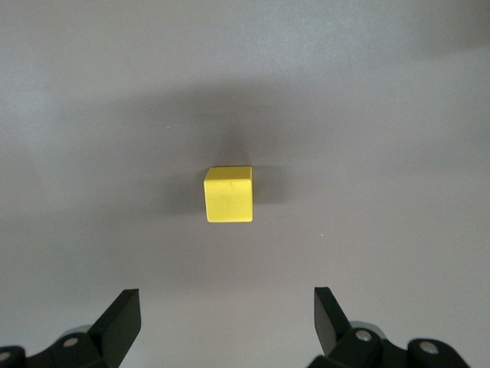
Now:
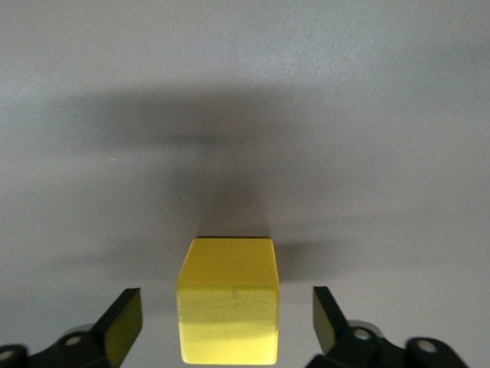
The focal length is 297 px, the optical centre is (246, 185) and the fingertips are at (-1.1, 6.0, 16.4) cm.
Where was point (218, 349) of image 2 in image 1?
[224, 214]
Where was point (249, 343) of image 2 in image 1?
[238, 210]
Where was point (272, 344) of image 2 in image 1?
[249, 210]
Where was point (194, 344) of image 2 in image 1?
[213, 211]
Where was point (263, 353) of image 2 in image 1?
[245, 215]
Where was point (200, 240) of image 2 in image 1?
[214, 168]
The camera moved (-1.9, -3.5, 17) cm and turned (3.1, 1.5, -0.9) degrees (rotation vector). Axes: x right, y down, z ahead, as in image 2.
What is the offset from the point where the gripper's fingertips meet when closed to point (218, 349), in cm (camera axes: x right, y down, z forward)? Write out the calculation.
Same point in image 1: (224, 214)
Lens distortion: small
Corrected for the turn = (224, 214) rotated by (-3.1, -1.5, 0.9) degrees = (215, 230)
Disparity in y = 230 - 349 = -119 px
Pixels from centre = 230 - 185 = 45 px
Depth = (focal length · move down - pixels from centre · move ahead) / disparity = (297 · (-3.5) - 45 · 17) / (-119) = (-1039.5 - 765) / (-119) = -1804.5 / (-119) = 15.2 cm
Right of the camera = (x - centre x) · depth / focal length = (218 - 246) · 15.2 / 297 = -1.4 cm
Down from the camera = (y - centre y) · depth / focal length = (349 - 185) · 15.2 / 297 = 8.4 cm
From the fingertips = (right, down, depth) - fingertips = (-1.4, 8.4, 15.2) - (-1.1, 6.0, 16.4) = (-0.3, 2.4, -1.2) cm
Would closing now pinch that exact spot? no
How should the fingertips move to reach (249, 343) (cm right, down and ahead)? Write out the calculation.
Same point in image 1: (238, 210)
Lens distortion: small
Corrected for the turn = (238, 210) rotated by (-3.1, -1.5, 0.9) degrees = (230, 226)
Disparity in y = 226 - 343 = -117 px
Pixels from centre = 226 - 185 = 41 px
Depth = (focal length · move down - pixels from centre · move ahead) / disparity = (297 · (-3.5) - 41 · 17) / (-117) = (-1039.5 - 697) / (-117) = -1736.5 / (-117) = 14.8 cm
Right of the camera = (x - centre x) · depth / focal length = (249 - 246) · 14.8 / 297 = 0.1 cm
Down from the camera = (y - centre y) · depth / focal length = (343 - 185) · 14.8 / 297 = 7.9 cm
From the fingertips = (right, down, depth) - fingertips = (0.1, 7.9, 14.8) - (-1.1, 6.0, 16.4) = (1.2, 1.9, -1.6) cm
Would closing now pinch that exact spot? no
